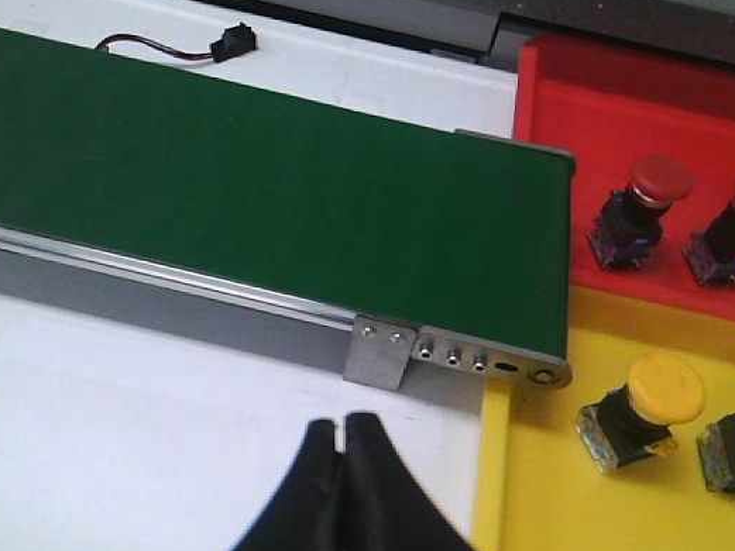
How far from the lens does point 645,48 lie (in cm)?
57.2

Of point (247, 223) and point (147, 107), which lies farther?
point (147, 107)

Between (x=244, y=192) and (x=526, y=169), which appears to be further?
(x=526, y=169)

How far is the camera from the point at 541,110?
0.576m

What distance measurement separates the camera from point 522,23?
0.573 metres

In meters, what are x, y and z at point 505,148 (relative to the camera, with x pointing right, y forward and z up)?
(0.087, 0.442, 0.080)

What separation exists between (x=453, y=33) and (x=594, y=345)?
0.297m

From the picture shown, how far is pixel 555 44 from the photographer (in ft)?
1.879

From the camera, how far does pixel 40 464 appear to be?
0.360m

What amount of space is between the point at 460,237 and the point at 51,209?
0.225 metres

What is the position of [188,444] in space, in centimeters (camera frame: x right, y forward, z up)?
(-9.8, 37.7, -9.3)

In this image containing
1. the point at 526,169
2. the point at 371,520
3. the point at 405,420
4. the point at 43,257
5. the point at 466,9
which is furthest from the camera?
the point at 466,9

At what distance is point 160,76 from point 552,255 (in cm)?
26.5

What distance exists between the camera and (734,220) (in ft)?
1.479

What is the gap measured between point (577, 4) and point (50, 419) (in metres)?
0.465

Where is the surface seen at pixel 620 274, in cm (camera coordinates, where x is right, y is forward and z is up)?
(17.1, 48.3, 0.1)

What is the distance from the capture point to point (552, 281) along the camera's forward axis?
15.19 inches

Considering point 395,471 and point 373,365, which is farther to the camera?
point 373,365

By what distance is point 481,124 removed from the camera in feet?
1.825

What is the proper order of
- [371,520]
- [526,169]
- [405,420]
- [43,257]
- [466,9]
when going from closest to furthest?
[371,520]
[43,257]
[405,420]
[526,169]
[466,9]

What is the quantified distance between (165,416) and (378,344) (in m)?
0.127

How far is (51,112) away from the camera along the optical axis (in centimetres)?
41.0

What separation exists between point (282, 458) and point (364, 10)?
0.390 meters
